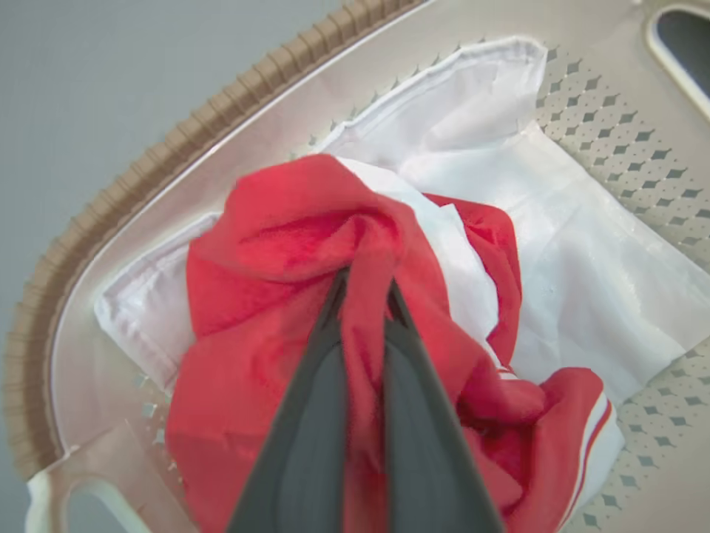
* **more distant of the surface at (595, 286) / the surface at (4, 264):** The surface at (4, 264)
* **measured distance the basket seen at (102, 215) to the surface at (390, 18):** 161 mm
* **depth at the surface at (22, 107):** 288 mm
